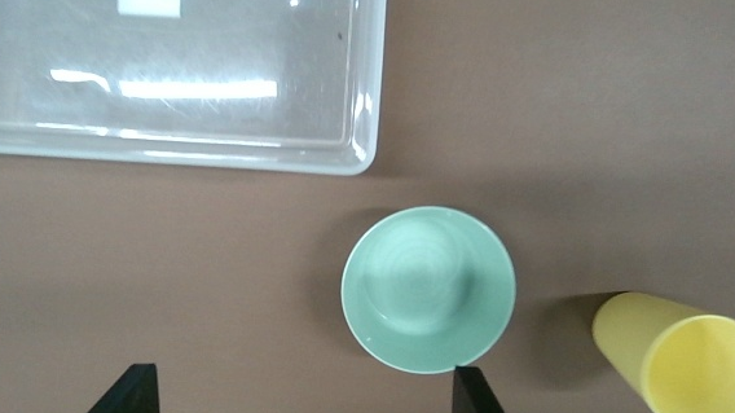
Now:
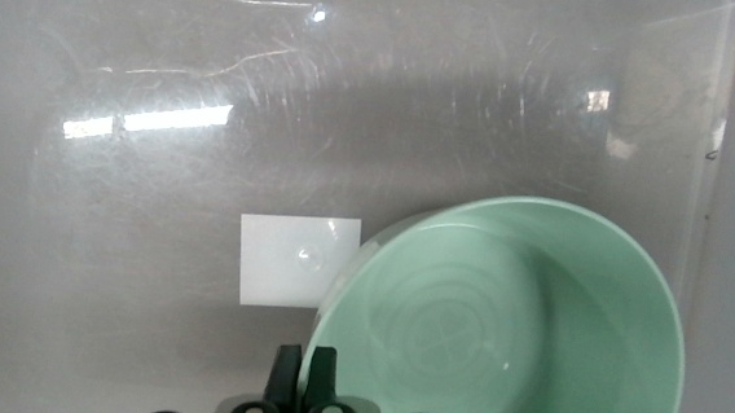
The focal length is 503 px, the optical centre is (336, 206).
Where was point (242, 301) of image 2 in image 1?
[117, 10]
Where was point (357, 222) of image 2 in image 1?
out of view
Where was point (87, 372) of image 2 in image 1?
[34, 52]
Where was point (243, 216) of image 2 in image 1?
out of view
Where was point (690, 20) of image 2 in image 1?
out of view
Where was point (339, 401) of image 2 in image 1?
on the gripper
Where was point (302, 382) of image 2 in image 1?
on the gripper
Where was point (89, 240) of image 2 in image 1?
out of view
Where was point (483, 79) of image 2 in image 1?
out of view
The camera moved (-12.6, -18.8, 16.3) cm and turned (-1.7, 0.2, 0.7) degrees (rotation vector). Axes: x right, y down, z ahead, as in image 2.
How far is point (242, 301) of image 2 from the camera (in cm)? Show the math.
Match in image 1: (117, 10)
Lens distortion: small
With the camera's turn undone = (117, 10) rotated by (1.7, -0.2, -0.7) degrees = (110, -5)
Disparity in y = -5 − 301 = -306 px
Pixels from centre = -5 − 206 = -211 px
Depth = (focal length × move down − pixels from centre × move ahead) ÷ disparity = (503 × (-18.8) − (-211) × 16.3) ÷ (-306) = (-9456.4 − (-3439.3)) ÷ (-306) = -6017.1 ÷ (-306) = 19.7 cm
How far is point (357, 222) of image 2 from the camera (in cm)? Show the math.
Match in image 1: out of view, so can't triangulate
Estimated depth ≈ 18.9 cm
